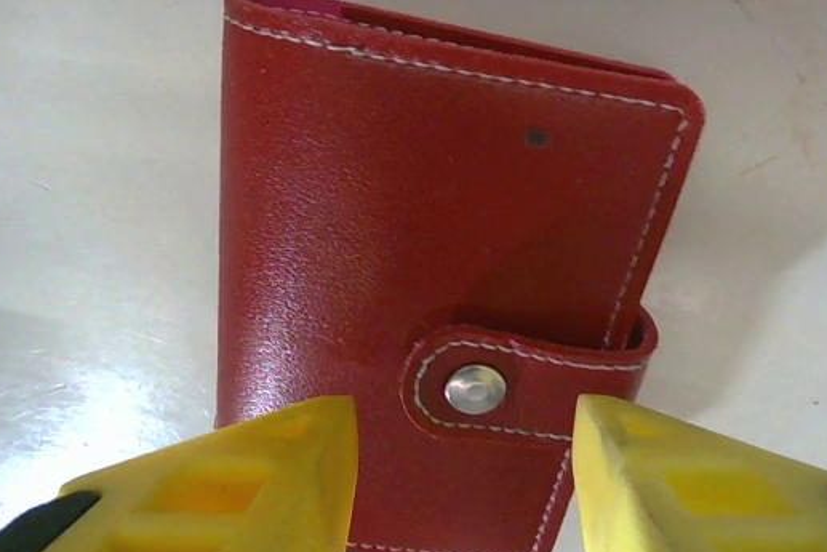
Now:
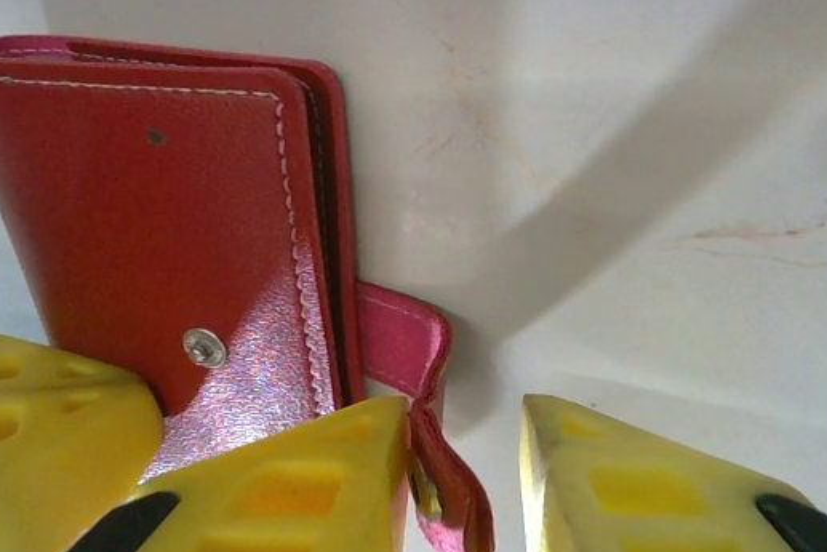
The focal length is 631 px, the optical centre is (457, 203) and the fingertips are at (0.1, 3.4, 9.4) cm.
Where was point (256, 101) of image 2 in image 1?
[661, 114]
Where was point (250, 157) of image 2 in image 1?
[631, 171]
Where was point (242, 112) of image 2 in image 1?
[642, 124]
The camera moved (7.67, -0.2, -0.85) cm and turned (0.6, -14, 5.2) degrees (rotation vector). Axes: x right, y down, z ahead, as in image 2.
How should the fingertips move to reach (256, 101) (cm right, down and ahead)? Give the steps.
Same point in image 1: (661, 114)
Lens distortion: small
Corrected for the turn = (661, 114) rotated by (-0.6, 14, -5.2) degrees = (839, 83)
Parallax in x = 839 - 256 = 583 px
Pixels from centre = 839 - 457 = 382 px
Depth = (focal length · move right - pixels from centre · move ahead) / parallax = (631 · 7.67 - 382 · (-0.85)) / 583 = (4839.77 - (-324.7)) / 583 = 5164.47 / 583 = 8.9 cm
Right of the camera = (x - centre x) · depth / focal length = (256 - 457) · 8.9 / 631 = -2.8 cm
Down from the camera = (y - centre y) · depth / focal length = (101 - 203) · 8.9 / 631 = -1.4 cm
Offset = (right, down, depth) - fingertips = (-2.8, -1.4, 8.9) - (0.1, 3.4, 9.4) = (-2.9, -4.8, -0.5) cm
If I closed now, would that point be between the fingertips? no
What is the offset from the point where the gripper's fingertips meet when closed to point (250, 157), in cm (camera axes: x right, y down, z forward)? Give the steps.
Same point in image 1: (631, 171)
Lens distortion: small
Corrected for the turn = (631, 171) rotated by (-0.6, 14, -5.2) degrees = (808, 150)
Parallax in x = 808 - 250 = 558 px
Pixels from centre = 808 - 457 = 351 px
Depth = (focal length · move right - pixels from centre · move ahead) / parallax = (631 · 7.67 - 351 · (-0.85)) / 558 = (4839.77 - (-298.35)) / 558 = 5138.12 / 558 = 9.2 cm
Right of the camera = (x - centre x) · depth / focal length = (250 - 457) · 9.2 / 631 = -3.0 cm
Down from the camera = (y - centre y) · depth / focal length = (157 - 203) · 9.2 / 631 = -0.7 cm
Offset = (right, down, depth) - fingertips = (-3.0, -0.7, 9.2) - (0.1, 3.4, 9.4) = (-3.1, -4.1, -0.2) cm
If I closed now, would that point be between the fingertips? no
